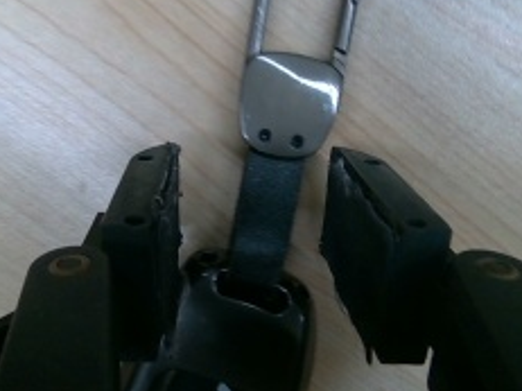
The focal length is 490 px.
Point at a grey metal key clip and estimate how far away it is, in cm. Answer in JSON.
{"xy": [292, 84], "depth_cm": 8.5}
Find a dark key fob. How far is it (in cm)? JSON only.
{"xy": [220, 389], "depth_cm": 8.7}
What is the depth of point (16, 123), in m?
0.11
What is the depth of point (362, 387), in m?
0.12
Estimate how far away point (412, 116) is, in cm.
10.9
